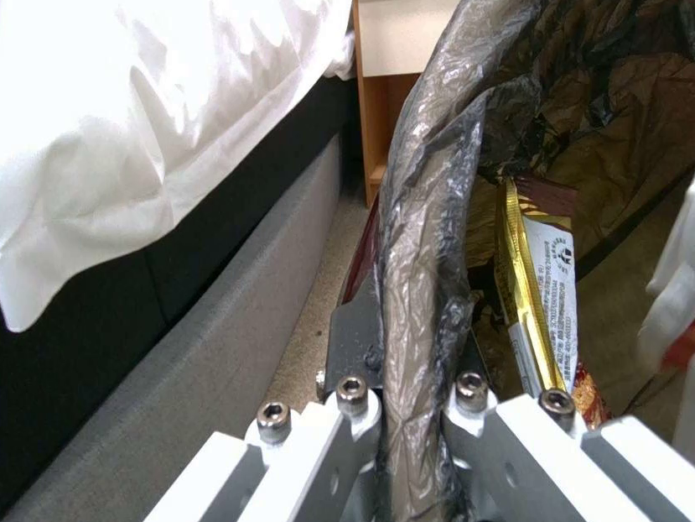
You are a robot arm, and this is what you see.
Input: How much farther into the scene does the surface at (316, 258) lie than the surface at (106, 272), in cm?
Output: 48.9cm
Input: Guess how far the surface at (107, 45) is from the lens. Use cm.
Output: 33.0cm
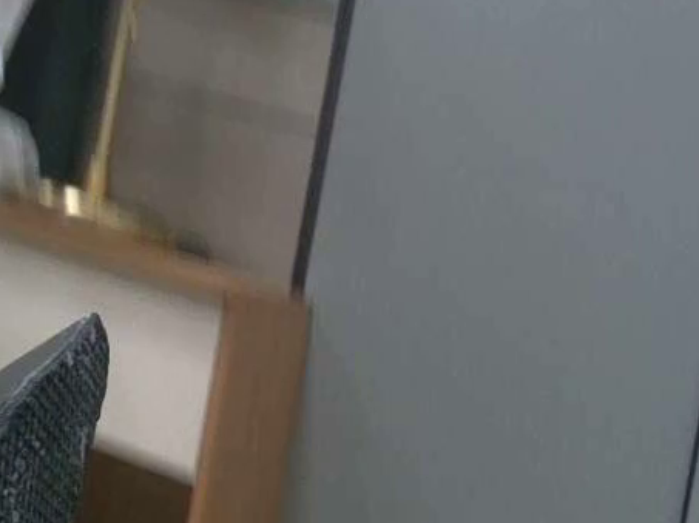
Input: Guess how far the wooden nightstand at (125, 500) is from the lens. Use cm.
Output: 108.6cm
